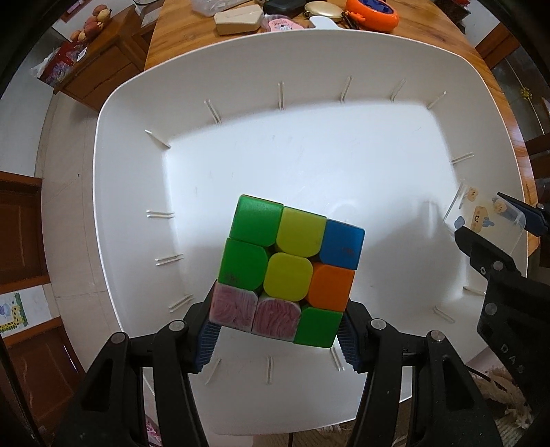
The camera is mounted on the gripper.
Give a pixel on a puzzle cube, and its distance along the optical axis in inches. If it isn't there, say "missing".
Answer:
x=287, y=271, 3.1 inches
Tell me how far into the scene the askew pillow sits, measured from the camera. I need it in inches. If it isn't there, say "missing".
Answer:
missing
